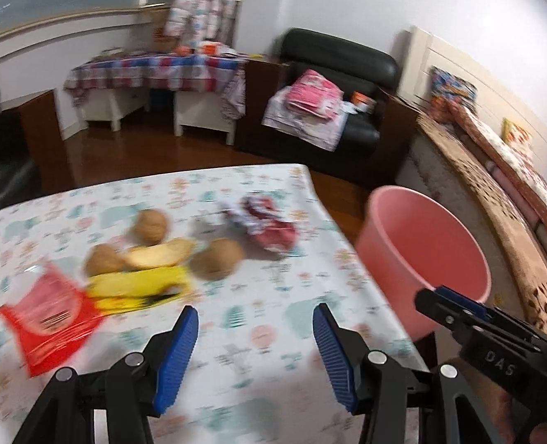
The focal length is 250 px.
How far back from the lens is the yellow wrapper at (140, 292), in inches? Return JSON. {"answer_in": 7.5}
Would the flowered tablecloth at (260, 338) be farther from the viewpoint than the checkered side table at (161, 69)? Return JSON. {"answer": false}
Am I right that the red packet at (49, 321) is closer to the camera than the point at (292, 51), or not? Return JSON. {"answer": true}
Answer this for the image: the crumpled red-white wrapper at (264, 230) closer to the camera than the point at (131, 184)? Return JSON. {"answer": true}
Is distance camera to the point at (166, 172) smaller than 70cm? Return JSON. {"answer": false}
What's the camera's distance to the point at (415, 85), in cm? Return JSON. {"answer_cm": 139.5}
